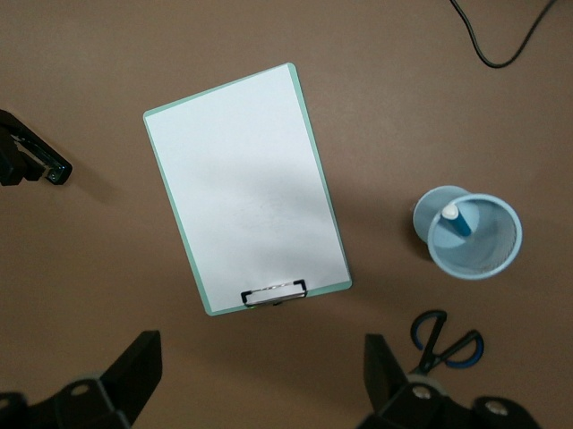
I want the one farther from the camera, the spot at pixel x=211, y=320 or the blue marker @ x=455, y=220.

spot at pixel x=211, y=320

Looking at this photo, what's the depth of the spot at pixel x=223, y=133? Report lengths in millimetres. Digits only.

469

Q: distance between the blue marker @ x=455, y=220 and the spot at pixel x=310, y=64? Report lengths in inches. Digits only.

10.1

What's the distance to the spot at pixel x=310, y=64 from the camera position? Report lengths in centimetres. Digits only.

43.8

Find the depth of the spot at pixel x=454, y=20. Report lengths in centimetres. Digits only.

40.3

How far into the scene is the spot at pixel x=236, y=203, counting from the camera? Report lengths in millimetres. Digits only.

482

